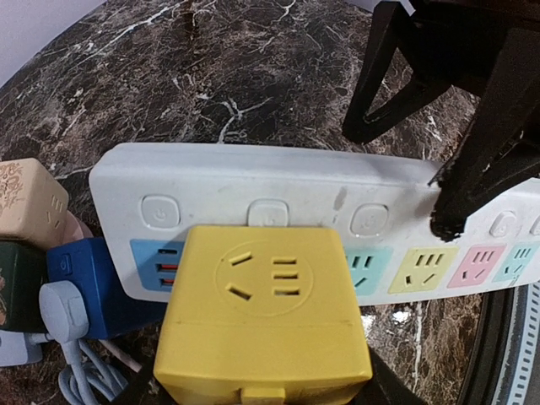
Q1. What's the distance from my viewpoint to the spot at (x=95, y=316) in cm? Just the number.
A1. 13.5

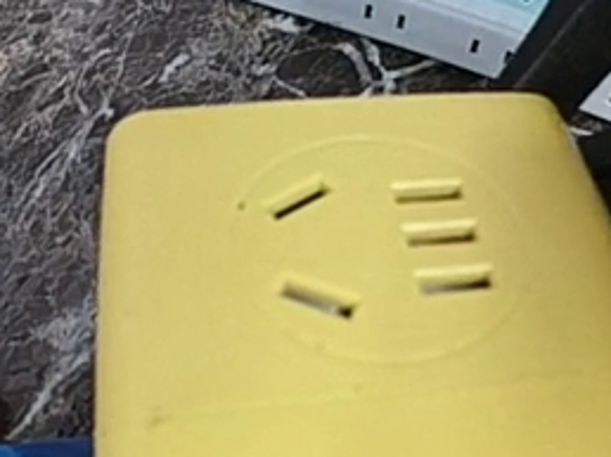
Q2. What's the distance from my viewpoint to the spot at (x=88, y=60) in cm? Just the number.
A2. 30.8

